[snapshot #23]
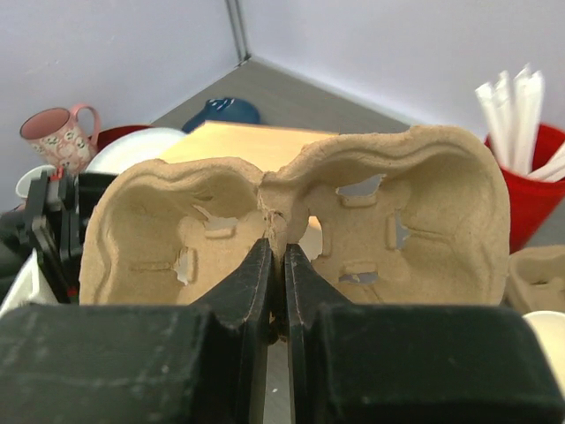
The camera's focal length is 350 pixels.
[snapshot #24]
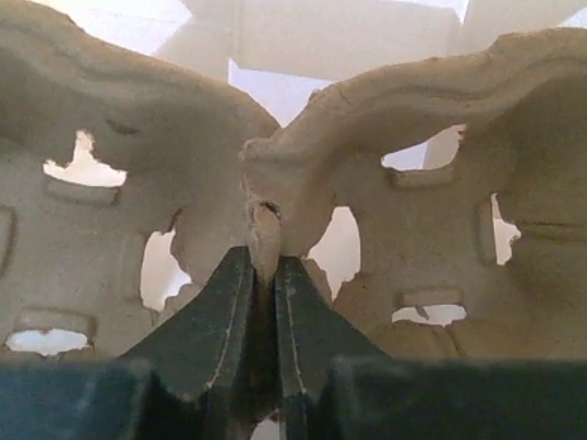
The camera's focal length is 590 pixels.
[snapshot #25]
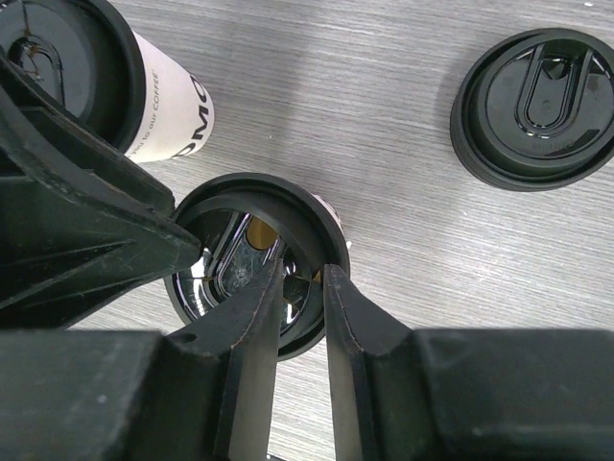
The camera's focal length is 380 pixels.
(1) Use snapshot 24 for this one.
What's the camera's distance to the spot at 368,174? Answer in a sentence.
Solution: The spot at 368,174 appears at a camera distance of 16.3 cm.
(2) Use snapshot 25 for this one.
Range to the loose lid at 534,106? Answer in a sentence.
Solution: The loose lid at 534,106 has a depth from the camera of 19.8 cm.
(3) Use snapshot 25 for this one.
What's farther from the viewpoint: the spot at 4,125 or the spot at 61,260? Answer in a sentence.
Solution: Between the spot at 4,125 and the spot at 61,260, the one lying at greater depth is the spot at 61,260.
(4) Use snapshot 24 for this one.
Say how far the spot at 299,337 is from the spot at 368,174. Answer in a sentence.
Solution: The vector from the spot at 299,337 to the spot at 368,174 has a length of 8.0 cm.
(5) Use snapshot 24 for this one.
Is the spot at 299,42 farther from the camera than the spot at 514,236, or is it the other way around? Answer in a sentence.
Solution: Of the spot at 299,42 and the spot at 514,236, the one with the larger depth is the spot at 299,42.
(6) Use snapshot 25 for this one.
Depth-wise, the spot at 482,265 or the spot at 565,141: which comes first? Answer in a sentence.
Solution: In the depth comparison of the spot at 482,265 and the spot at 565,141, the closer one is the spot at 565,141.
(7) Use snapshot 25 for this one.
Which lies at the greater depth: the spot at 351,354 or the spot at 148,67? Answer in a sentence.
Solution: Of the pair the spot at 351,354 and the spot at 148,67, the one farther out is the spot at 148,67.
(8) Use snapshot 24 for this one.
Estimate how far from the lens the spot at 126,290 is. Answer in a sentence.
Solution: The spot at 126,290 sits 17.3 cm from the camera.
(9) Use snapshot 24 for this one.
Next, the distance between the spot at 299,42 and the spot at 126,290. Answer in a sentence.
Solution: The spot at 299,42 and the spot at 126,290 sit about 14.9 cm from each other.
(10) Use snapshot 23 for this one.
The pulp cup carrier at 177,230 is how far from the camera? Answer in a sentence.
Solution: Looking through the camera, the pulp cup carrier at 177,230 is about 19.1 cm away.
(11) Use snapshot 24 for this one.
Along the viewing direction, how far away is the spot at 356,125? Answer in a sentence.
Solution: The camera sees the spot at 356,125 at a depth of 13.6 cm.
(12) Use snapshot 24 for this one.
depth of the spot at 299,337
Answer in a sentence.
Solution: The range from the camera to the spot at 299,337 is 9.1 cm.
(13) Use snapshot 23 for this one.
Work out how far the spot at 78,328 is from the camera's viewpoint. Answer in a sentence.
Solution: Seen from the camera, the spot at 78,328 lies at a depth of 3.3 cm.
